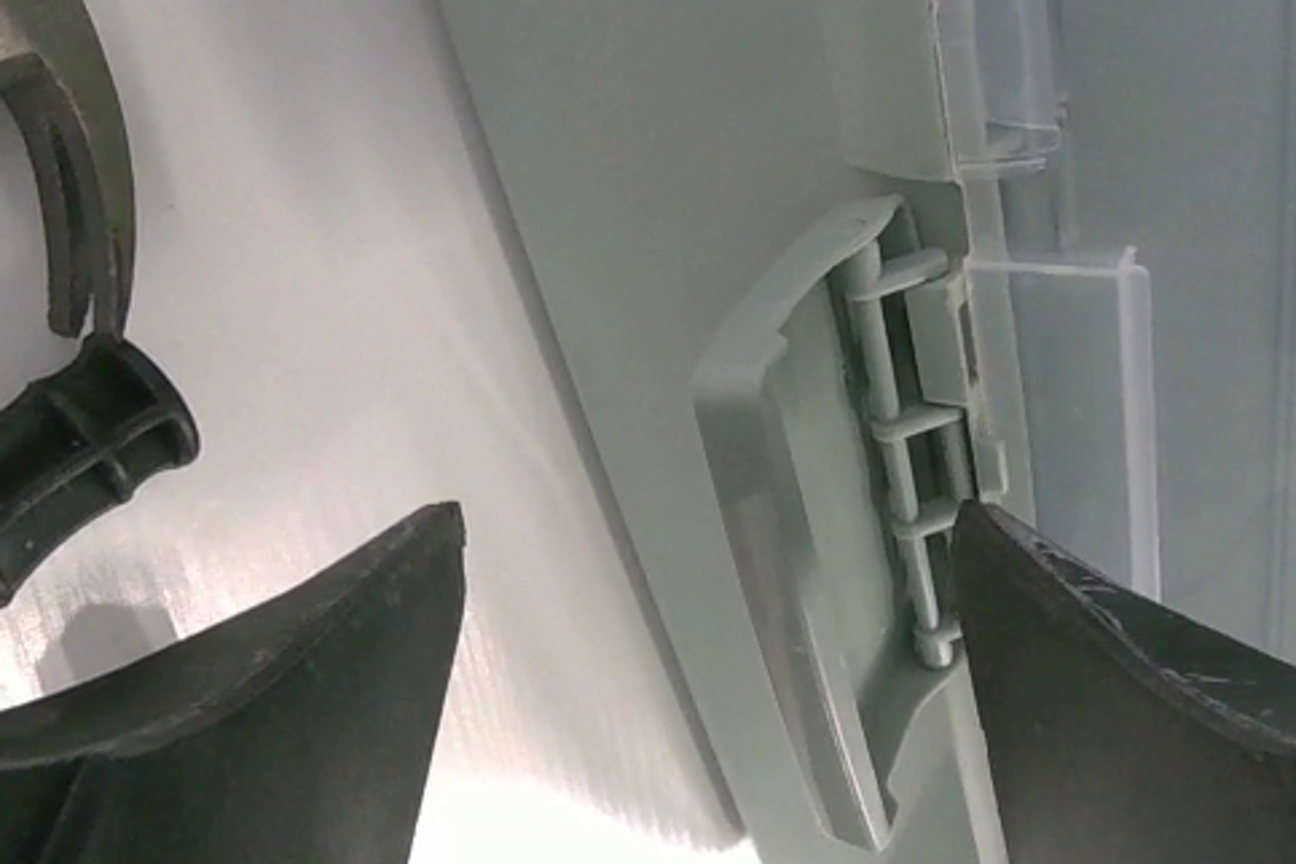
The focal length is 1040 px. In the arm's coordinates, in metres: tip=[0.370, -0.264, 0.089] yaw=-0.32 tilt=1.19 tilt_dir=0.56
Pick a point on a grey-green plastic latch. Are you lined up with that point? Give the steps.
Grey-green plastic latch: pixel (838, 470)
Going straight down, the gripper lands at: (353, 475)
Gap right in the picture ≈ 0.019 m
Gap up in the picture ≈ 0.005 m
Picture right, in the arm's axes = (cos(yaw), sin(yaw)) = (cos(-0.32), sin(-0.32)) = (0.949, -0.315)
Picture up, in the arm's axes = (-sin(yaw), cos(yaw)) = (0.315, 0.949)
Move = gap right × picture right + gap up × picture up = 0.019 × (0.949, -0.315) + 0.005 × (0.315, 0.949) = (0.020, -0.001) m
New position = tip + move = (0.370, -0.264) + (0.020, -0.001) = (0.390, -0.265) m
Distance to move = √(0.020² + (-0.001)²) = 0.02002 m
Lined up (within 0.02 m)? 0.02002 ≥ 0.02, so no
